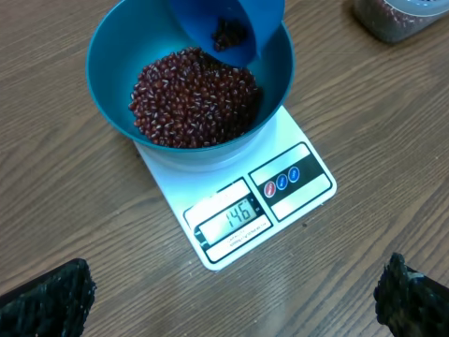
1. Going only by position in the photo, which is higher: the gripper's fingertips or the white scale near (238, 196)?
The white scale near (238, 196).
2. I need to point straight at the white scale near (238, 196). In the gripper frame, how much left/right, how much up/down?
Left 0.3 cm; down 8.0 cm.
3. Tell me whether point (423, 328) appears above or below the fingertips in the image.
Below.
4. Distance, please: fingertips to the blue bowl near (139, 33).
26.8 cm.
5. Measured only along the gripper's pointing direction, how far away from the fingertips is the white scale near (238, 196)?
18.2 cm.
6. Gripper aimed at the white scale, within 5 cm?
No.
